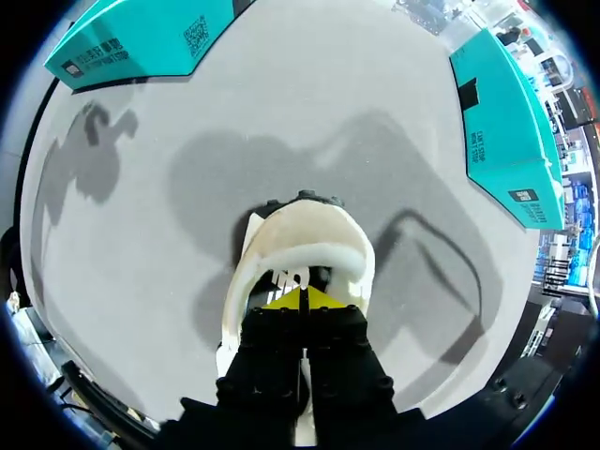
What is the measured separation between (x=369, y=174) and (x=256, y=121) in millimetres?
127

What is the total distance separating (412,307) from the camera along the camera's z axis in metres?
0.20

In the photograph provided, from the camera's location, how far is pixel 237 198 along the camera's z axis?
17.4 cm

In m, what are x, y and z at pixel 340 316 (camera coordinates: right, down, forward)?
(0.016, 0.043, 0.077)

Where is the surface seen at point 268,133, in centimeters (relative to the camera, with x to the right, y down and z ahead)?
(-3.5, -8.0, 17.9)

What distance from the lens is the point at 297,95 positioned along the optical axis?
0.18 m

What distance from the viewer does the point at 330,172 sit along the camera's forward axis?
0.19 meters

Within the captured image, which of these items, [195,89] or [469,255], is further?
[469,255]

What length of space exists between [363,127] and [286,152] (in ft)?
0.29

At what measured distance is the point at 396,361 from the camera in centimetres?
19.8

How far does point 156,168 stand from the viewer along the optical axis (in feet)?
0.53

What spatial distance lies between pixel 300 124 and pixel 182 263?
0.18 metres

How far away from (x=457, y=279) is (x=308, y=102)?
0.30 metres

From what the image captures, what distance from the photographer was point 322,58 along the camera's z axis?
0.622ft

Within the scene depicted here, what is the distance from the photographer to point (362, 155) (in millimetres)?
193

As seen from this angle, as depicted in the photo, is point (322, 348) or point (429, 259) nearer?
point (322, 348)

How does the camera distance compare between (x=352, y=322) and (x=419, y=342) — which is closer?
(x=352, y=322)
